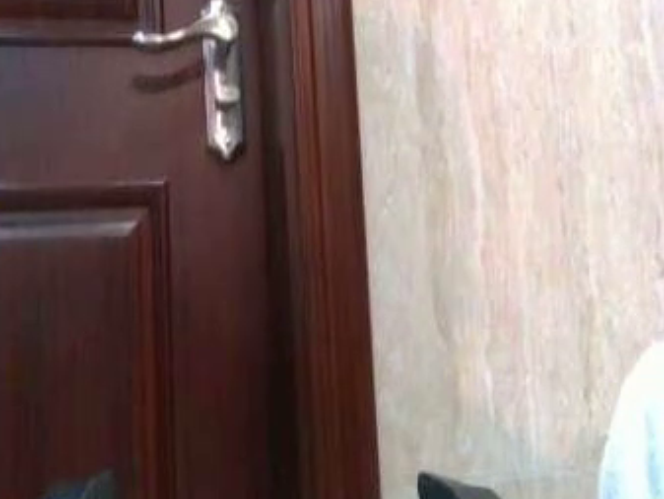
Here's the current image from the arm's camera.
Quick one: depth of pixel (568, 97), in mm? 764 millimeters
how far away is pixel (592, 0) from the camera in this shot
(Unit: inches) 31.2 inches
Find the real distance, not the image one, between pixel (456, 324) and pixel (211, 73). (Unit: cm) 34.5 centimeters
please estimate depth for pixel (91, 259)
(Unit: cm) 67.9 centimeters
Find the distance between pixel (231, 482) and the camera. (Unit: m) 0.693 meters
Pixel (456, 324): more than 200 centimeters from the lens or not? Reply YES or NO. NO
